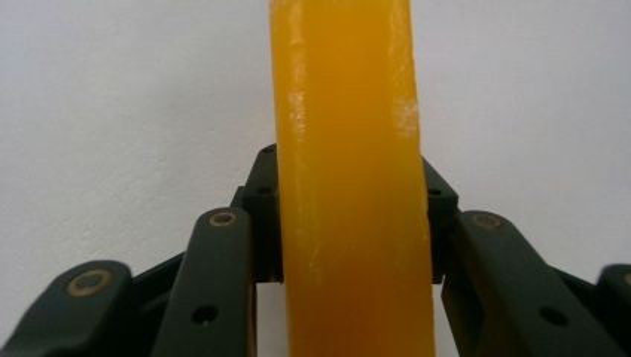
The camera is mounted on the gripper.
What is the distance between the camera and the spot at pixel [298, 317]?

7.4 centimeters

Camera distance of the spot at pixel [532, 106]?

13.2 centimeters

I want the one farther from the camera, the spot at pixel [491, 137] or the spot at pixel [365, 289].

the spot at pixel [491, 137]

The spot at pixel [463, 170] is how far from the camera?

13.0 centimeters

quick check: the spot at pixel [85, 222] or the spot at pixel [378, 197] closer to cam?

the spot at pixel [378, 197]

